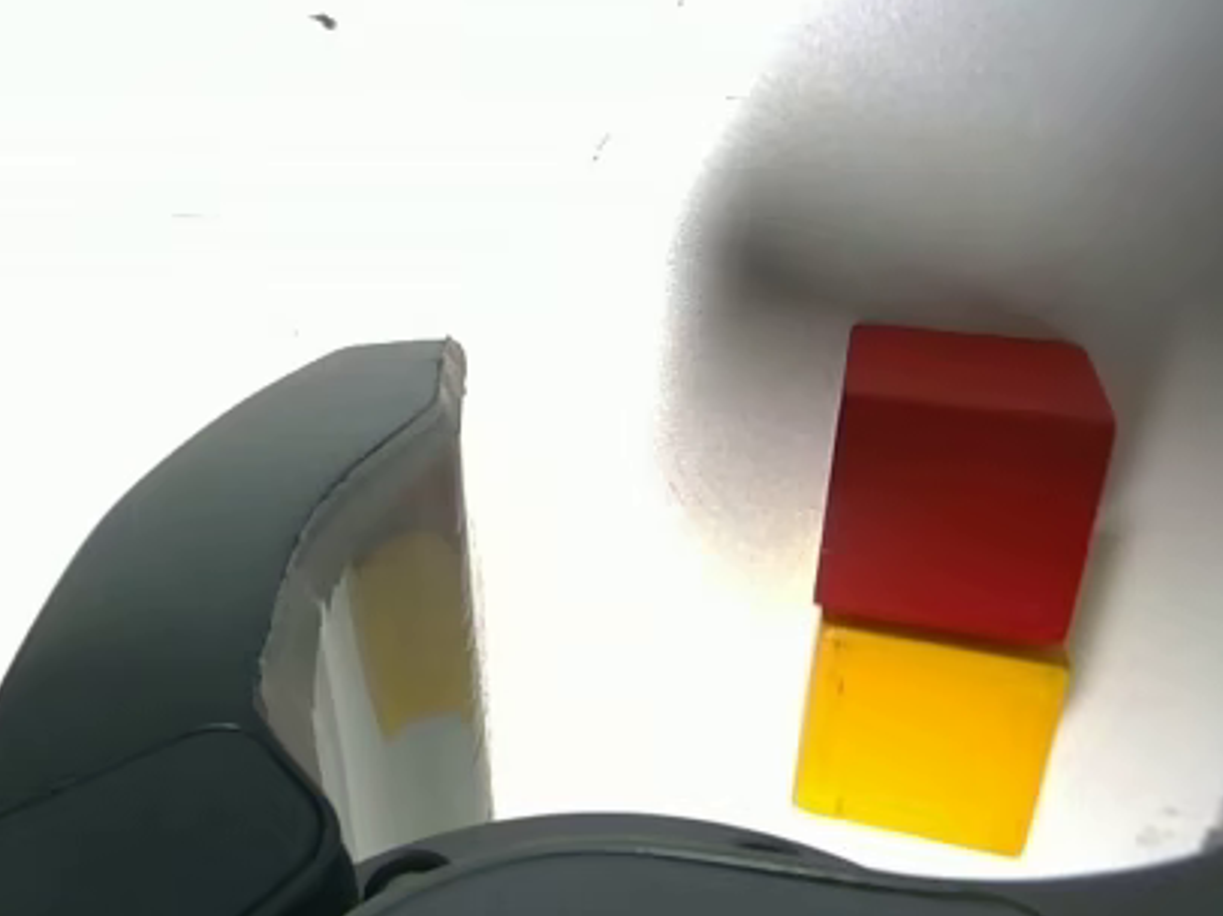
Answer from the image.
<question>Trimming the picture strip by strip from its bottom, does the small matte yellow cube near <926, 730> survive longer than the red cube near <974, 441>?</question>
<answer>no</answer>
<question>If an object at the centre and the red cube near <974, 441> were listed from right to left, would the red cube near <974, 441> be listed before or after the centre object?</question>
<answer>before</answer>
<question>Hooking the small matte yellow cube near <926, 730> and towing it rightward across the picture would take it which way, toward the centre or away from the centre?</question>
<answer>away from the centre</answer>
